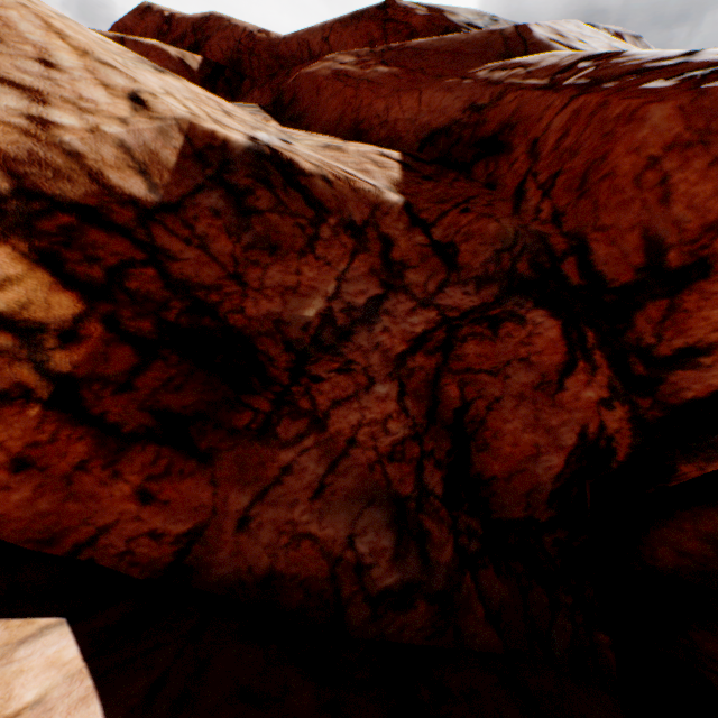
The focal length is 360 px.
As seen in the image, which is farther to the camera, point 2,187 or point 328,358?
point 328,358

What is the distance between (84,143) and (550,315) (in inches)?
232

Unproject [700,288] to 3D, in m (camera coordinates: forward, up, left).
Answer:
(4.36, 0.85, -4.15)

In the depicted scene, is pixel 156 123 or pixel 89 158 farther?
pixel 156 123

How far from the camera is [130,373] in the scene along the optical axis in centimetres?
407

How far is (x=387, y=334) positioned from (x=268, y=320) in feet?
5.21

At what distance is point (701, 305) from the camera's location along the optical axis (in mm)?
4402

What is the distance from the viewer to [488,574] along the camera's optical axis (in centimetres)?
483

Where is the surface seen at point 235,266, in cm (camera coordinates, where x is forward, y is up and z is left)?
(451, 116, 156)

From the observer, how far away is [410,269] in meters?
5.28

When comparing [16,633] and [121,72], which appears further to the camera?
[121,72]

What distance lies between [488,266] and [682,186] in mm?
2303

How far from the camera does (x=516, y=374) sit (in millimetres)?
5254

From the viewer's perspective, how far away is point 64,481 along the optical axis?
382 centimetres

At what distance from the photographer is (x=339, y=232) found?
16.7ft

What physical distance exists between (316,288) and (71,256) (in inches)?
102

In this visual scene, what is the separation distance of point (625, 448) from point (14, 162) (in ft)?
24.9

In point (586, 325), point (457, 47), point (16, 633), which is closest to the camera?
point (16, 633)

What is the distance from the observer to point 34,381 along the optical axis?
3398 mm

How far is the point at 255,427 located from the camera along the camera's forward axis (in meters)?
4.69

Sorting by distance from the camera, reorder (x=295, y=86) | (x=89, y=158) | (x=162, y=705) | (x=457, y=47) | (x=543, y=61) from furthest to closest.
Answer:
(x=295, y=86) > (x=457, y=47) > (x=543, y=61) > (x=89, y=158) > (x=162, y=705)

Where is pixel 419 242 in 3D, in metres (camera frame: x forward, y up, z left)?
(5.45, 1.76, -0.91)

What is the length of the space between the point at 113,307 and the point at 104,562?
2.81 meters
